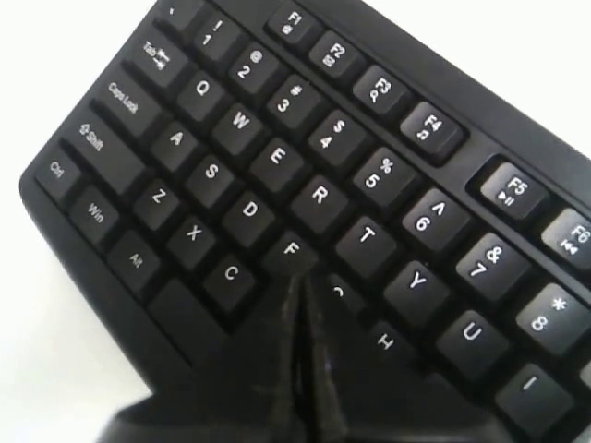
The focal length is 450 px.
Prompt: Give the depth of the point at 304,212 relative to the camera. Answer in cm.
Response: 14.2 cm

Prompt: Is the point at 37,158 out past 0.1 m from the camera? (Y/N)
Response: Y

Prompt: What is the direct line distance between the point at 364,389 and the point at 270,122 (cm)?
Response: 10.5 cm

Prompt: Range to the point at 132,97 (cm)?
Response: 16.8 cm

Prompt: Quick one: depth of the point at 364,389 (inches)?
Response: 2.5 in

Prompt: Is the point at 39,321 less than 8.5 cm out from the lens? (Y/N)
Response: N

